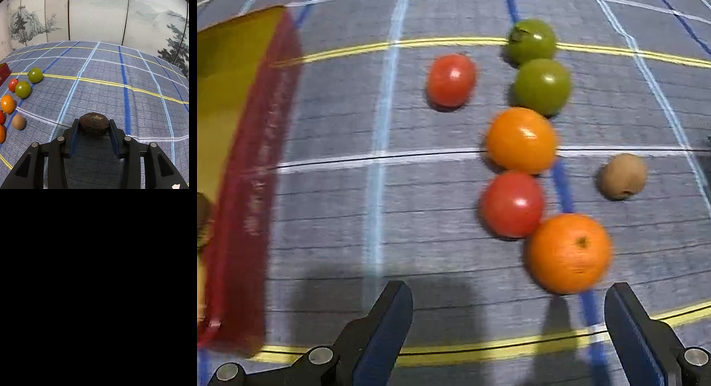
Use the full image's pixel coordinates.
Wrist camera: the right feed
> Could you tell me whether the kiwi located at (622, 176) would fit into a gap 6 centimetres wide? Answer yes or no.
Yes.
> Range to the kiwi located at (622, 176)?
18.0 centimetres.
